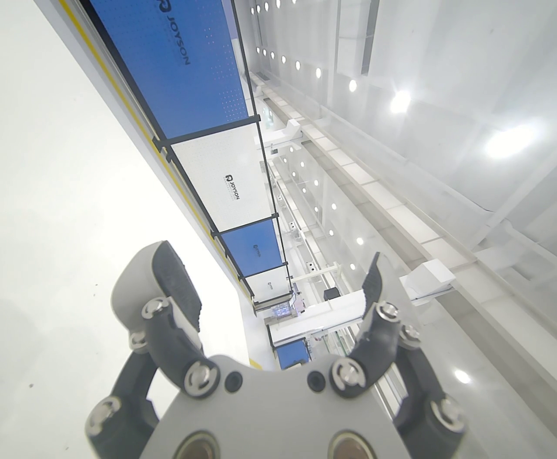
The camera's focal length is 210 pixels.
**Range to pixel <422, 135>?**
Pixel <422, 135> sits about 107.7 in away.

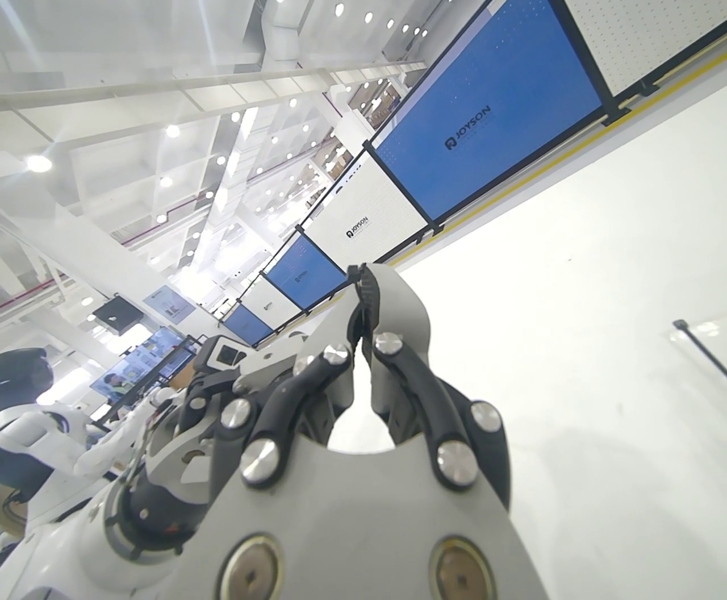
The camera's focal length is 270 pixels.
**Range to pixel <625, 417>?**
Pixel <625, 417> sits about 6.5 in away.

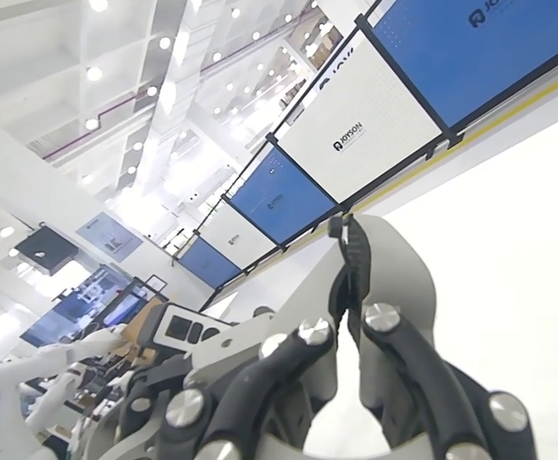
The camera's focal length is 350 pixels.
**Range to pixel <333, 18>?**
Pixel <333, 18> sits about 278.6 in away.

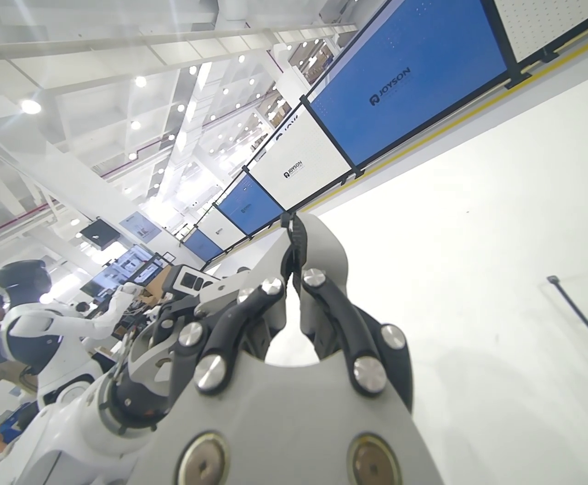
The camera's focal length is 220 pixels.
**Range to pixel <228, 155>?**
Pixel <228, 155> sits about 271.9 in away.

